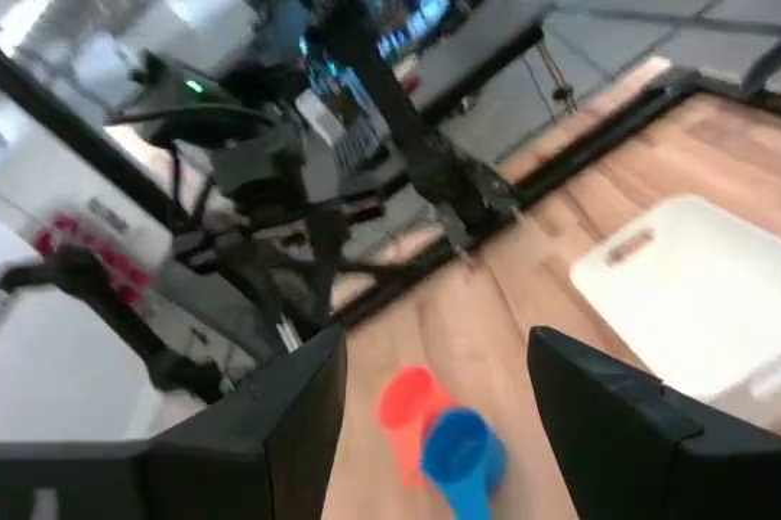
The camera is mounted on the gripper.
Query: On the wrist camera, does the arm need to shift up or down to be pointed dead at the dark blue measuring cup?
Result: down
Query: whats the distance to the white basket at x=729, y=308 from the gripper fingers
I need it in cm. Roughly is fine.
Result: 43
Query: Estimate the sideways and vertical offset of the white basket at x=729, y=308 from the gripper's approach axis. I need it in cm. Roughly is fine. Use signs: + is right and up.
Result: [29, -13]
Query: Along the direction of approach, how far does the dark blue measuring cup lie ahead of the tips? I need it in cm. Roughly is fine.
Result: 29
